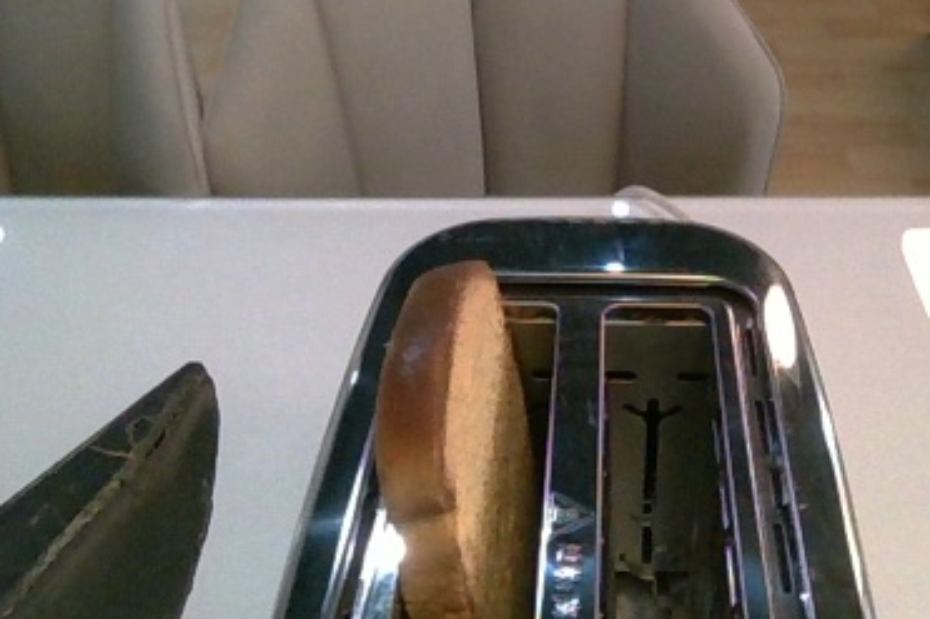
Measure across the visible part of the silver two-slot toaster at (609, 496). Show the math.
Physical size ≈ 14.6 cm
Opposite edges: (312, 496), (846, 496)
Apparent size = 846 − 312 = 534 px
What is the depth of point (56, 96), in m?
0.856
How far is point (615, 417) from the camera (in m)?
0.362
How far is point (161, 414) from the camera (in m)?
0.088
